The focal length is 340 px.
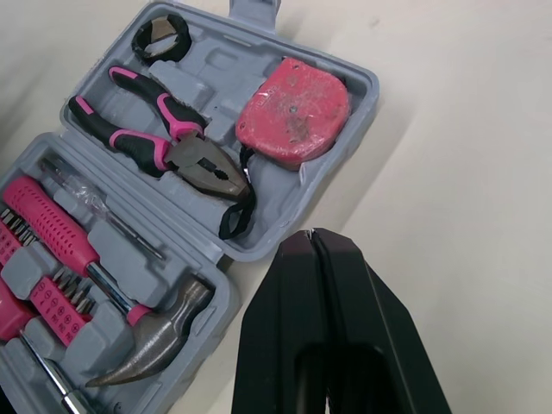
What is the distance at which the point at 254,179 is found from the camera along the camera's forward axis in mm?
195

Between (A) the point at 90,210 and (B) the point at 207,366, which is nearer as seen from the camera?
(B) the point at 207,366

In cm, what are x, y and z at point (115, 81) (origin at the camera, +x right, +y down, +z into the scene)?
(-12.2, -9.7, 25.4)

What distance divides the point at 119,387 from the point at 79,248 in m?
0.085

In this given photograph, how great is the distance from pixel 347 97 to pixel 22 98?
0.301 metres

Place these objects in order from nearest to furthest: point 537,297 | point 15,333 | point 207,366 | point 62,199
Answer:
point 537,297 → point 207,366 → point 15,333 → point 62,199

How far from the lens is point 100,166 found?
0.745ft

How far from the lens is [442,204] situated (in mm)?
167

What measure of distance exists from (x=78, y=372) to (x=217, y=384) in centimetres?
7.9

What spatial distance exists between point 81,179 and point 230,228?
0.410 feet

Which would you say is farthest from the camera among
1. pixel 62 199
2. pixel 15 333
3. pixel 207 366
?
pixel 62 199

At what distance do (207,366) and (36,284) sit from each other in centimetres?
12.4

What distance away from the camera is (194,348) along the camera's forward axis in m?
0.165

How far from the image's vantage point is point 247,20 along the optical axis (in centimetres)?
22.0

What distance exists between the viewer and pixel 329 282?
0.068 meters

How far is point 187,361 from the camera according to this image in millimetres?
164

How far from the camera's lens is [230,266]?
0.609ft

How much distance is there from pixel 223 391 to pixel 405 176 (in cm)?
14.6

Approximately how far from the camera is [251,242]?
7.15 inches

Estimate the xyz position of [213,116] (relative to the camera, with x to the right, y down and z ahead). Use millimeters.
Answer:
(-40, -59, 214)

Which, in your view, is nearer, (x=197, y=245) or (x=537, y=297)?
(x=537, y=297)

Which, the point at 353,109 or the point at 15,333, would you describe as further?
the point at 15,333

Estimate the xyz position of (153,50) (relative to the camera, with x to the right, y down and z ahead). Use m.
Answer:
(-0.092, -0.120, 0.252)
